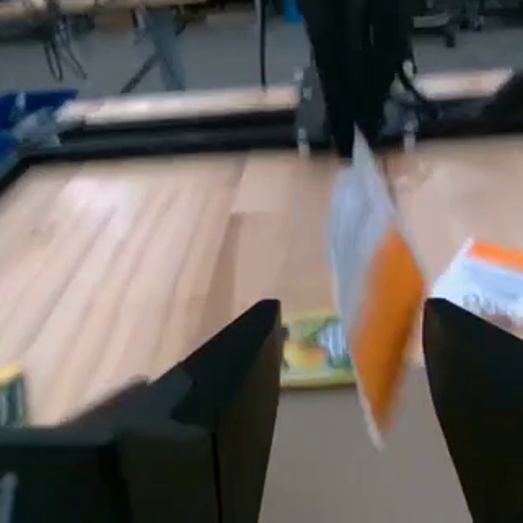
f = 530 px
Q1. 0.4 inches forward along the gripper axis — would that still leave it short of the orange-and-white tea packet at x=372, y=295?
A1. yep

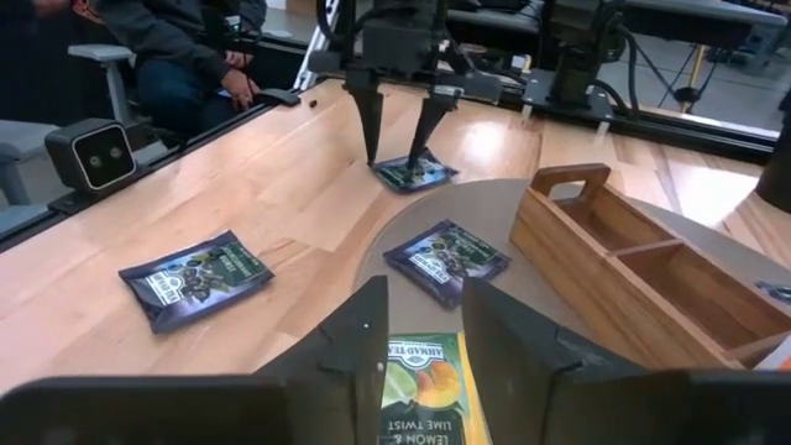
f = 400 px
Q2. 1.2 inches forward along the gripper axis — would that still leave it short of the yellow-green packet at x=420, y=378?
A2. yep

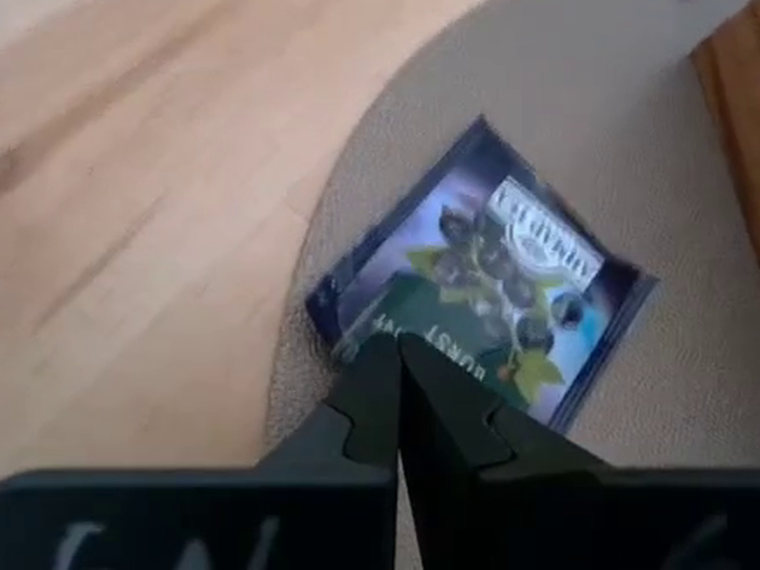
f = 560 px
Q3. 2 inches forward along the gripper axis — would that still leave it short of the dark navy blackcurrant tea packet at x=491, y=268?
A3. nope

